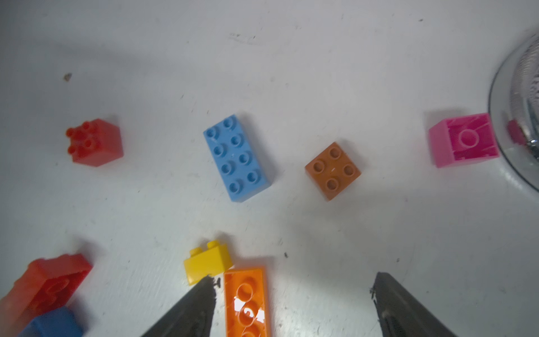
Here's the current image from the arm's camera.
Prompt: Tell me how long the blue brick at <246, 181> is, end to end.
1. 0.558 metres
2. 0.135 metres
3. 0.066 metres
4. 0.274 metres
Response: 3. 0.066 metres

Prompt: the brown lego brick at <332, 170> how wide
1. 0.020 metres
2. 0.007 metres
3. 0.012 metres
4. 0.033 metres
Response: 4. 0.033 metres

Prompt: Before the grasp: does the blue brick at <246, 181> fit within a 0.05 metres grip aperture?
1. No
2. Yes
Response: 2. Yes

Prompt: Tell me how far into the scene the brown lego brick at <332, 170> sits, measured from the camera.
1. 0.240 metres
2. 0.147 metres
Response: 2. 0.147 metres

